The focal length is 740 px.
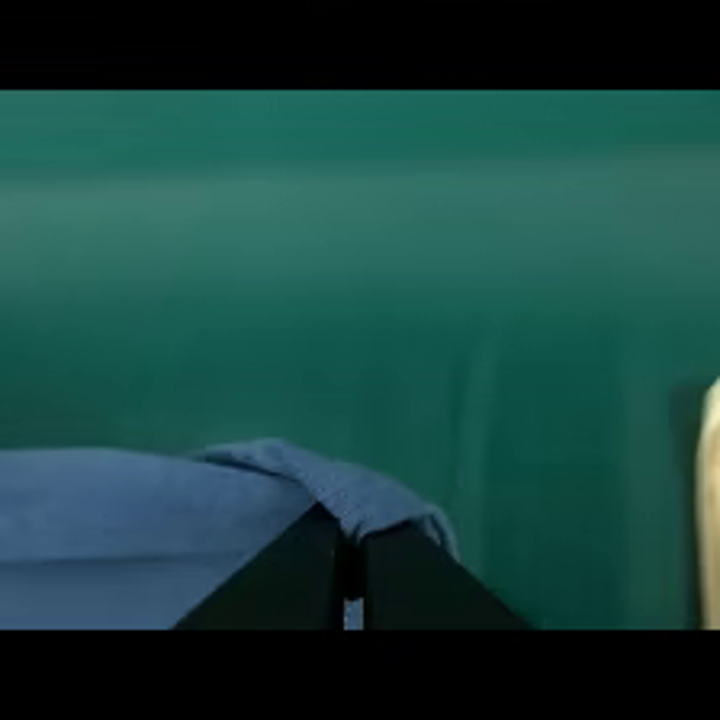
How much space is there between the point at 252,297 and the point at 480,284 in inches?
4.37

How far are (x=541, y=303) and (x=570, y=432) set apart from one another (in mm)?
64

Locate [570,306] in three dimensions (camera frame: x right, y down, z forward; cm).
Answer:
(12.1, -4.4, 34.5)

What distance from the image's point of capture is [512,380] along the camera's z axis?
0.335 metres

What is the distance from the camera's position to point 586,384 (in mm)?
332

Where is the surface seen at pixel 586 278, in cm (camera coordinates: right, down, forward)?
(13.0, -5.8, 35.0)

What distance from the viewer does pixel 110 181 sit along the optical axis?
0.395 m

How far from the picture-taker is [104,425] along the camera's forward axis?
34.6cm

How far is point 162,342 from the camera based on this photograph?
359mm

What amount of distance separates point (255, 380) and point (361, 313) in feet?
0.199

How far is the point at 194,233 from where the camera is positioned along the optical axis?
0.379 m

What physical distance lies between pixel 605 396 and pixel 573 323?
1.51 inches

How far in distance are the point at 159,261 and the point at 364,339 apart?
11.4 cm

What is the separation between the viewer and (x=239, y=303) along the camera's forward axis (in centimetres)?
36.3

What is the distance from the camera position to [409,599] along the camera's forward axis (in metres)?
0.111

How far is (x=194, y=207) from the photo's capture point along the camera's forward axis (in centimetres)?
38.5

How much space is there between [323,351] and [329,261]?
0.049 meters

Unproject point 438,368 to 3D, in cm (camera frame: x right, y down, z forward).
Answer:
(5.8, -1.5, 34.1)
